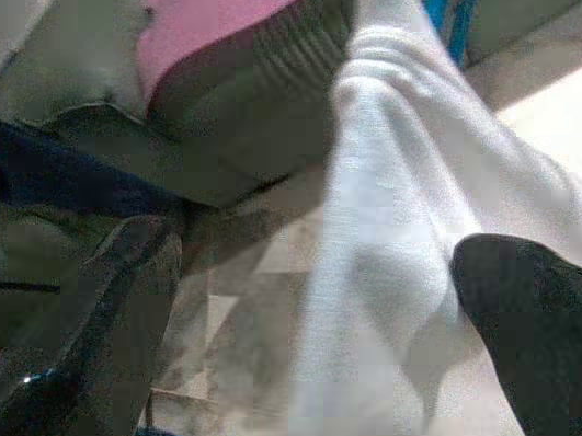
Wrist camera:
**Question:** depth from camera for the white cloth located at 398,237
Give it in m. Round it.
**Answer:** 0.09 m.

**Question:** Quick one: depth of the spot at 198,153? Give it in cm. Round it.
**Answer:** 91 cm.

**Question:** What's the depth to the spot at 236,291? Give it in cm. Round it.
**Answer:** 104 cm.

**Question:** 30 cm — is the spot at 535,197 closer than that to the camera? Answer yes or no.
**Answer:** Yes.

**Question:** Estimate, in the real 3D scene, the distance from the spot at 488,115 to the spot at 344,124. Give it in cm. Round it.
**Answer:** 5 cm.

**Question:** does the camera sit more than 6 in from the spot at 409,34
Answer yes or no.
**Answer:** No.

